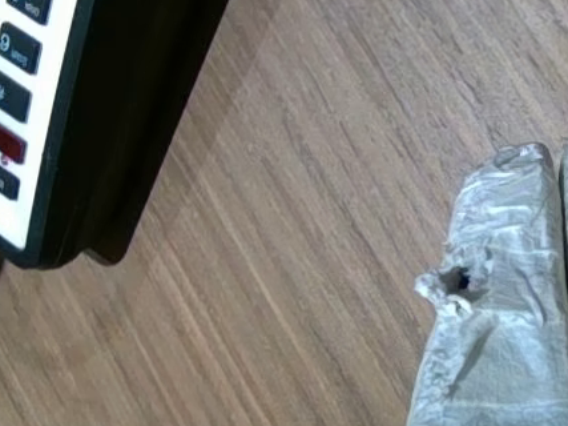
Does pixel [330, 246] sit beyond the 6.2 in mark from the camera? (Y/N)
Y

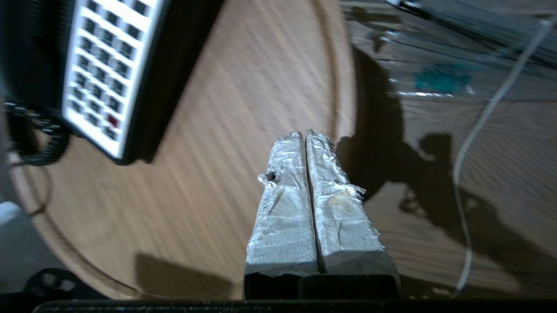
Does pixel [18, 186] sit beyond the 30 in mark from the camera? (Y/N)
N

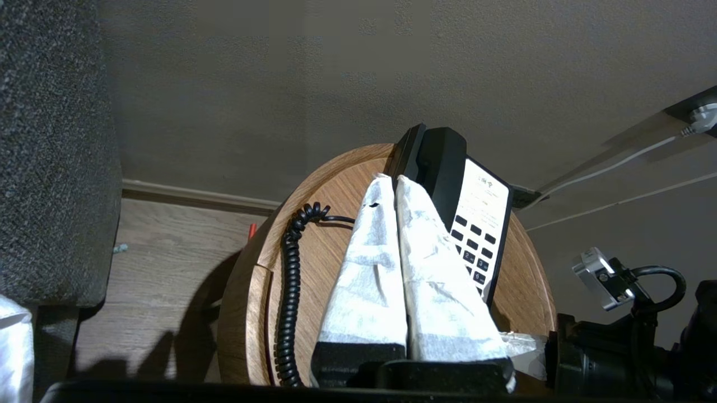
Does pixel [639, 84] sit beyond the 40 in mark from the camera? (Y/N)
N

